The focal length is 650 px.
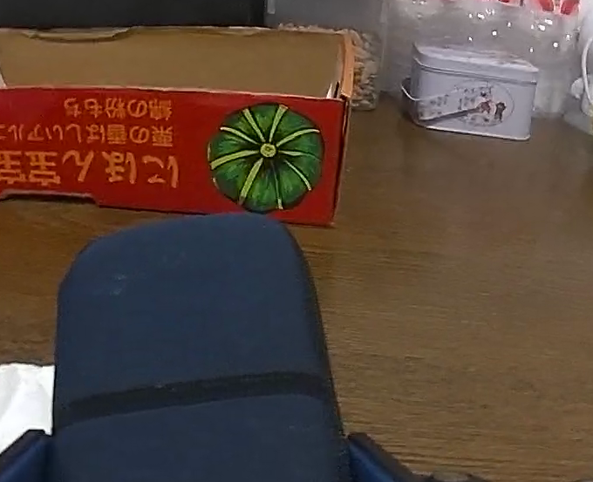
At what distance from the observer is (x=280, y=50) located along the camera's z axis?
1.719 ft

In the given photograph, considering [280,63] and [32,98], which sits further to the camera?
[280,63]

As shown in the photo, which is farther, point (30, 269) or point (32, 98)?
point (32, 98)

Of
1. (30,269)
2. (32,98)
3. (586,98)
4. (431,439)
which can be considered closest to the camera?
(431,439)

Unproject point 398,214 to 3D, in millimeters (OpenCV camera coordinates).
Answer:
(59, -15, 373)

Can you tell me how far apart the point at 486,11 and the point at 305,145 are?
345mm

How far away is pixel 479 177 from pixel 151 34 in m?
0.294

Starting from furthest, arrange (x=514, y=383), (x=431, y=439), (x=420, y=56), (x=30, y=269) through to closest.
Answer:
(x=420, y=56) → (x=30, y=269) → (x=514, y=383) → (x=431, y=439)

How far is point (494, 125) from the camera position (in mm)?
530

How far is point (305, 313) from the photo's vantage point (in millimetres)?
153

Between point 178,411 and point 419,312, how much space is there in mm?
172

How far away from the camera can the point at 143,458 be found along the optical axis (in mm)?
120

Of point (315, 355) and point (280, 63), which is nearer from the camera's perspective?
point (315, 355)

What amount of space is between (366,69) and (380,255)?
0.276 m

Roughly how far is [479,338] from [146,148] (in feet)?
0.628

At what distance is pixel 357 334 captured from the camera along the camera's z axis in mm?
264

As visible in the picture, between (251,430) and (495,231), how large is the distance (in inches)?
10.74

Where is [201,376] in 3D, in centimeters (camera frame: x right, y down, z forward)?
(-2.0, 2.9, 13.6)

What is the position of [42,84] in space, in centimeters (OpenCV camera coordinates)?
(-22.9, -14.8, 55.2)

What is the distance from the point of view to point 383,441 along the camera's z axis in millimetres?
208

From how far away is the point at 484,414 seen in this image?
224 mm

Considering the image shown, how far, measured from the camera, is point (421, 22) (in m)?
0.575

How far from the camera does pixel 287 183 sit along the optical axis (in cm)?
33.6
